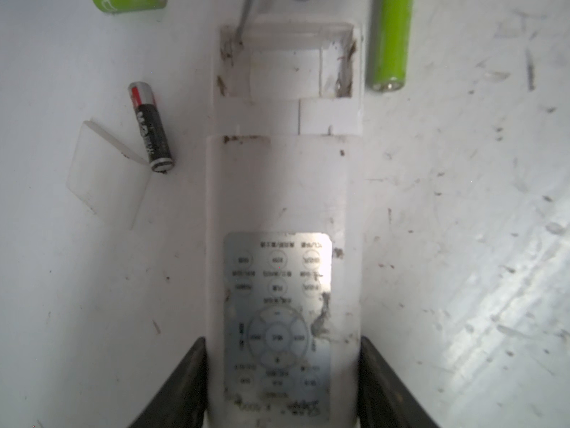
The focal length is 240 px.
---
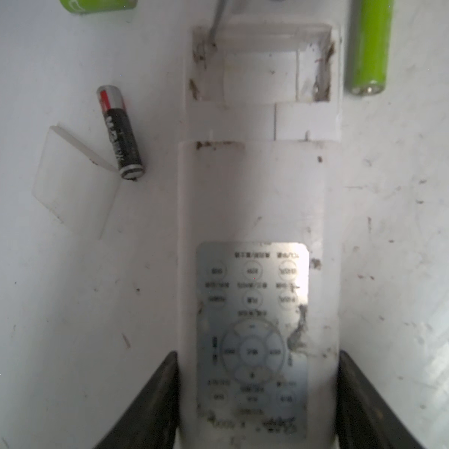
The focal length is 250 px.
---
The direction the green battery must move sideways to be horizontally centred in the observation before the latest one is left.
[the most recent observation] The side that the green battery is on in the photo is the right.
